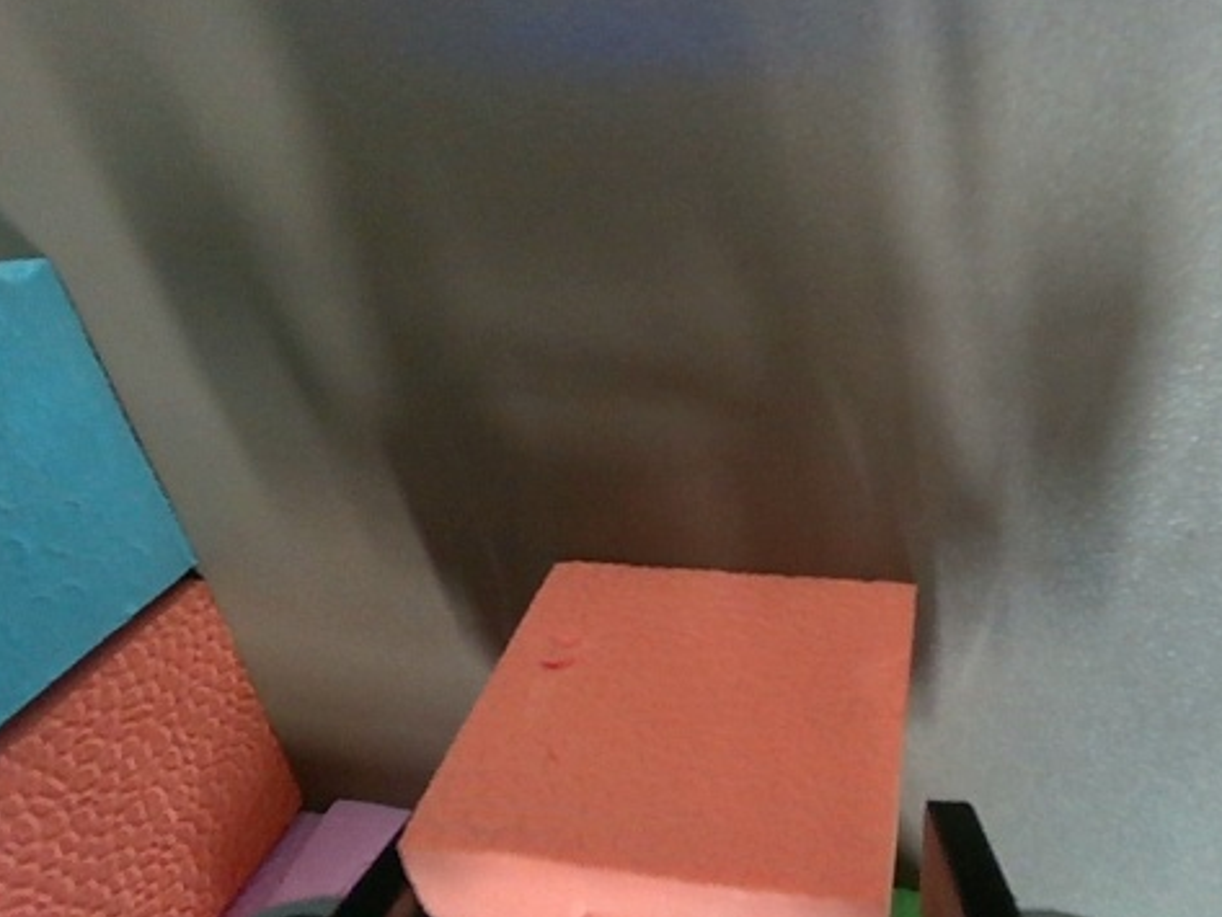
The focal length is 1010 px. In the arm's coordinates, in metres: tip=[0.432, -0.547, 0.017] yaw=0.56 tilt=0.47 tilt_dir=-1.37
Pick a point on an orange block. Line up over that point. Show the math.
Orange block: at (654, 830)
Going straight down, the gripper lands at: (729, 761)
Gap right in the image: about 0.004 m
Gap up in the image: about 0.044 m (as if seen from straight overhead; perspective puts the point's pixel below the landing spot)
Image right, in the arm's axes = (cos(yaw), sin(yaw)) = (cos(0.56), sin(0.56)) = (0.847, 0.531)
Image up, in the arm's axes = (-sin(yaw), cos(yaw)) = (-0.531, 0.847)
Move = gap right * image right + gap up * image up = 0.004 * (0.847, 0.531) + 0.044 * (-0.531, 0.847) = (-0.020, 0.039) m
Target = tip + move = (0.432, -0.547) + (-0.020, 0.039) = (0.412, -0.508) m
Distance to move = sqrt((-0.020)^2 + 0.039^2) = 0.044 m
Lined up to begin with (within 0.02 m)? 0.044 >= 0.02, so no
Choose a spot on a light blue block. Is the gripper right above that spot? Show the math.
Light blue block: at (58, 538)
Going straight down, the gripper lands at: (729, 761)
Gap right in the image: about -0.103 m
Gap up in the image: about 0.053 m
Image right, in the arm's axes = (cos(yaw), sin(yaw)) = (cos(0.56), sin(0.56)) = (0.847, 0.531)
Image up, in the arm's axes = (-sin(yaw), cos(yaw)) = (-0.531, 0.847)
Move = gap right * image right + gap up * image up = -0.103 * (0.847, 0.531) + 0.053 * (-0.531, 0.847) = (-0.115, -0.010) m
Target = tip + move = (0.432, -0.547) + (-0.115, -0.010) = (0.317, -0.557) m
Distance to move = sqrt((-0.115)^2 + (-0.010)^2) = 0.115 m
Lined up (within 0.02 m)? 0.115 >= 0.02, so no
